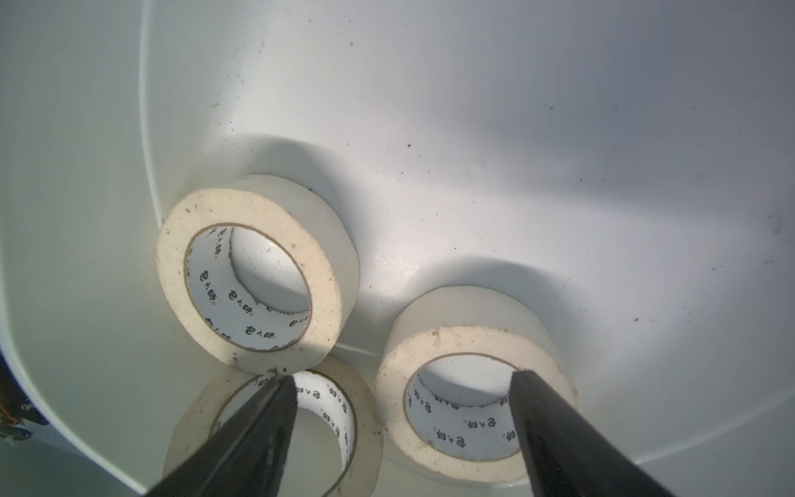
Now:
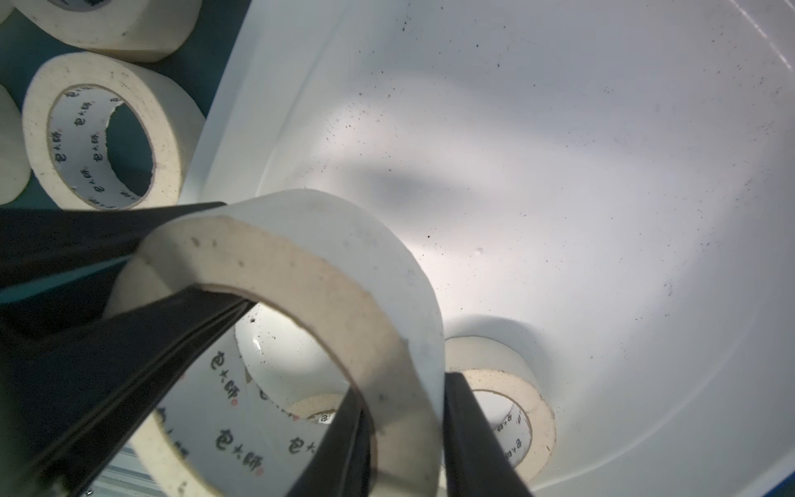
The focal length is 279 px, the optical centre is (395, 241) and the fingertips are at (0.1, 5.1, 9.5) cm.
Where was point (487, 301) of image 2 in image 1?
[491, 239]
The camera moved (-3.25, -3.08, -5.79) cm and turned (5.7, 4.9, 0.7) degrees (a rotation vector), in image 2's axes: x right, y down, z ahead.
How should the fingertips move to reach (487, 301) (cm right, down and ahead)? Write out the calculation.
Same point in image 1: (491, 239)
Lens distortion: small, but non-square pixels can throw off triangulation
Depth by eye ≈ 22.7 cm
Right of the camera ≈ 7.5 cm
Down from the camera ≈ 4.6 cm
Offset = (right, down, depth) - fingertips = (7.5, 4.6, 22.7) - (0.1, 5.1, 9.5) = (7.4, -0.5, 13.2) cm
If I closed now, would that point be between the fingertips? no
